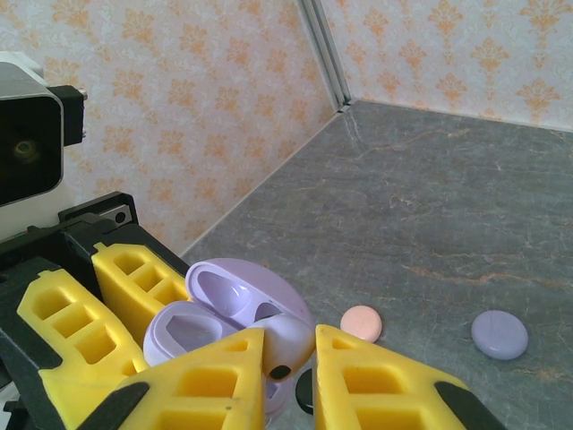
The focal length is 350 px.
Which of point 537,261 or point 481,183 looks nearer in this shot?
point 537,261

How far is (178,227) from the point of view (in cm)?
74.4

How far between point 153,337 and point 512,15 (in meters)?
0.607

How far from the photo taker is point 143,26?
578mm

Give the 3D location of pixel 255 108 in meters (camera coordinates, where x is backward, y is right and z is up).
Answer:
(-0.759, -0.075, 0.224)

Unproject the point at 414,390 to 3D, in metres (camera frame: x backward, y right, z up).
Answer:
(-0.062, 0.022, -0.032)

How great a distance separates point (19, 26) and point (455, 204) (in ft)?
2.184

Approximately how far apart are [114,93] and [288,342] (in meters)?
0.625

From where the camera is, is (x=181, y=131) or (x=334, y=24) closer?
(x=181, y=131)

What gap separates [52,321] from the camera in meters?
0.111

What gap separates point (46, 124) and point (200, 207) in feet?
2.134

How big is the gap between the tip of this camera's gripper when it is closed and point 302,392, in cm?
33.9

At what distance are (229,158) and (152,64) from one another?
23.5cm

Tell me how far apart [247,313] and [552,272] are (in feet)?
1.340

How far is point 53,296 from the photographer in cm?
11.9

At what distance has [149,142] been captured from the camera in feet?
2.130

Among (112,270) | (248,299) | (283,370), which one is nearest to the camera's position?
(283,370)

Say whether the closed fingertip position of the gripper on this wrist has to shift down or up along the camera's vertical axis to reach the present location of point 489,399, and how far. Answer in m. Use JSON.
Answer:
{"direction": "down", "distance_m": 0.143}

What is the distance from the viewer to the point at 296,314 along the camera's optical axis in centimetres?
10.8

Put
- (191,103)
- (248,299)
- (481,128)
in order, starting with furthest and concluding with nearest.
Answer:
1. (191,103)
2. (481,128)
3. (248,299)

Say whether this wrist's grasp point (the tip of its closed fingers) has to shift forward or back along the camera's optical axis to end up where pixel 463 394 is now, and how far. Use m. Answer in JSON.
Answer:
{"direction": "back", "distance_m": 0.033}

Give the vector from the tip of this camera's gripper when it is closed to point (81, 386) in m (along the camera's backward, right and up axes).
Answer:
(-0.006, -0.060, -0.015)

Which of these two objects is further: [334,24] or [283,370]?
[334,24]

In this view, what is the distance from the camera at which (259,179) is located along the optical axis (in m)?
0.828

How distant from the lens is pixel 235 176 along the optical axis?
0.788m

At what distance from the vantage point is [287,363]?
87 millimetres

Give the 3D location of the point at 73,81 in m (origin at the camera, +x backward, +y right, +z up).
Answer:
(-0.547, -0.341, 0.205)
